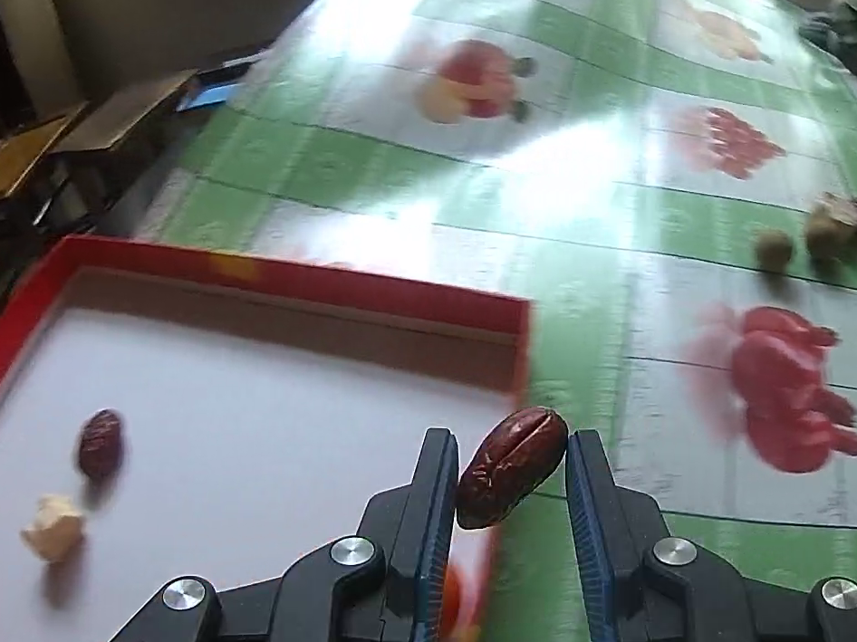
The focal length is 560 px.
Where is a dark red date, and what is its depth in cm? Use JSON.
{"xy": [513, 466], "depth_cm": 11.2}
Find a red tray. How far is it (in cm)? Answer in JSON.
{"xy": [298, 292], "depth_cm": 23.6}
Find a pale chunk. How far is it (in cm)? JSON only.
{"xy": [54, 525], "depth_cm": 14.1}
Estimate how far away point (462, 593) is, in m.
0.14
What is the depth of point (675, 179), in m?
0.32
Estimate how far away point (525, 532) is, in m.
0.18
